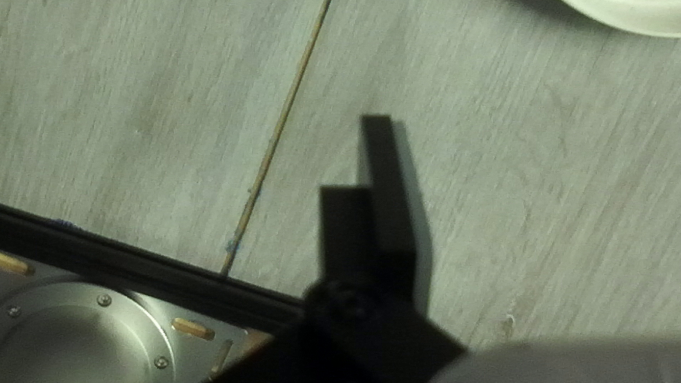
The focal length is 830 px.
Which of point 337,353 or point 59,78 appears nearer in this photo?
point 337,353

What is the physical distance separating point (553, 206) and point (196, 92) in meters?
0.231

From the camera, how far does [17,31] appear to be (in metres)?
0.462

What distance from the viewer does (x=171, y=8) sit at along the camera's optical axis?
0.467m

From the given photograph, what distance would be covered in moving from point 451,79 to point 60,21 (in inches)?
9.04

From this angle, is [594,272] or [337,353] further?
[594,272]

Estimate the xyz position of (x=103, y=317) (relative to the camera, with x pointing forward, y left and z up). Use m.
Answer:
(0.479, 0.137, -0.073)

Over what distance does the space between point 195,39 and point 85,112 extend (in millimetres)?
78

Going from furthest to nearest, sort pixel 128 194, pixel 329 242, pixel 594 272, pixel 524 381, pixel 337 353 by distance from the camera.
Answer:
pixel 594 272, pixel 128 194, pixel 329 242, pixel 337 353, pixel 524 381

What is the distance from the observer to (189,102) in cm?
48.4

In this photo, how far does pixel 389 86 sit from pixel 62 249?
22.0 cm

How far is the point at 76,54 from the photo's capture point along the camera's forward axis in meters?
0.469

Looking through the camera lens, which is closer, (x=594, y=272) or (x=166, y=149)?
(x=166, y=149)

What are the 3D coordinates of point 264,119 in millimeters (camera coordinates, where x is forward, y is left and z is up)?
(491, 45, 43)

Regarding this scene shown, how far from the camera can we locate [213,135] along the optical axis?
491 millimetres

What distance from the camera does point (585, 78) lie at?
0.502m

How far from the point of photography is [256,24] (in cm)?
47.4

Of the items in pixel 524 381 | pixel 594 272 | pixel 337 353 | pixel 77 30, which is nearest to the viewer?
pixel 524 381

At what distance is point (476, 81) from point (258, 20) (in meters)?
0.134

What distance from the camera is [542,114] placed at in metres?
0.506

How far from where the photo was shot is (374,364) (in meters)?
0.098

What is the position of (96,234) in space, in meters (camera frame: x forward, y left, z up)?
(0.504, 0.149, -0.026)

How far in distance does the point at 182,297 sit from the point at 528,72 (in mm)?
250
